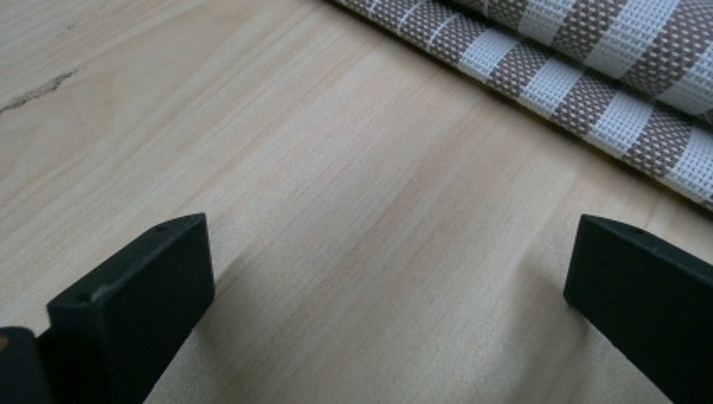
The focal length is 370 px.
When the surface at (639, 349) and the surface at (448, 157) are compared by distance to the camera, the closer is the surface at (639, 349).
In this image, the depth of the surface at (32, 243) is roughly 10 centimeters.
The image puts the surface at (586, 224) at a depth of 8 centimeters.
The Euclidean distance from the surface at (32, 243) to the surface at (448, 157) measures 12 centimeters.
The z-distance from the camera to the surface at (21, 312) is 10 centimeters.
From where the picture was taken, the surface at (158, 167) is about 11 centimeters away.
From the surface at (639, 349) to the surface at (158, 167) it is 13 centimeters.
